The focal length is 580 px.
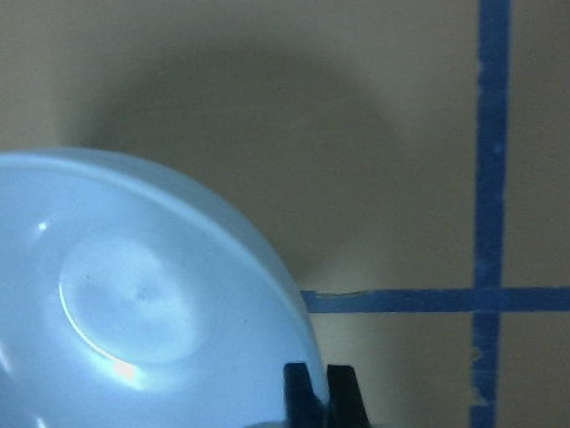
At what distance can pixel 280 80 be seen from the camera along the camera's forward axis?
20.7 cm

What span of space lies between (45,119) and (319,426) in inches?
6.58

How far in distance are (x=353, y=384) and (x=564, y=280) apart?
0.11m

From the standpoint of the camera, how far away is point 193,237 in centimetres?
18.2

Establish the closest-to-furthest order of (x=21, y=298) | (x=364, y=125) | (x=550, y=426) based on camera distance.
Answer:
(x=21, y=298) → (x=364, y=125) → (x=550, y=426)

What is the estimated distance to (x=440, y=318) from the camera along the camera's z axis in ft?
0.74

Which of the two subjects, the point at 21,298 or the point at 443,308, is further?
the point at 443,308

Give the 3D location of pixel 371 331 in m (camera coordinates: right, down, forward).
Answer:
(0.034, 0.047, 0.234)

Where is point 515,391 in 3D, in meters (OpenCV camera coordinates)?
(0.090, 0.070, 0.232)

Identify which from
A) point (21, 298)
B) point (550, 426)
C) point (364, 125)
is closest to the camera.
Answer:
point (21, 298)

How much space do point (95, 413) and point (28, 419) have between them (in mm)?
21

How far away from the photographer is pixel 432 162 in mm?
208

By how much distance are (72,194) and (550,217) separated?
161mm

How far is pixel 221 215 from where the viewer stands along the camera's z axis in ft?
0.56

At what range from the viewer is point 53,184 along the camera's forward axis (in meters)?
0.17

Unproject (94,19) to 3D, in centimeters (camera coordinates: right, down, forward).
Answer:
(-7.1, -7.2, 21.1)

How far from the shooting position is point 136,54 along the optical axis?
0.699 ft

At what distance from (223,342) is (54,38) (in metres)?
0.13

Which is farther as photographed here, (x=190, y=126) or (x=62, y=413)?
(x=190, y=126)

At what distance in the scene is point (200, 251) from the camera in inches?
7.22

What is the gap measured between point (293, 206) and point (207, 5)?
79mm

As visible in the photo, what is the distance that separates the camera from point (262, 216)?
0.23m

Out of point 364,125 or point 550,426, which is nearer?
point 364,125
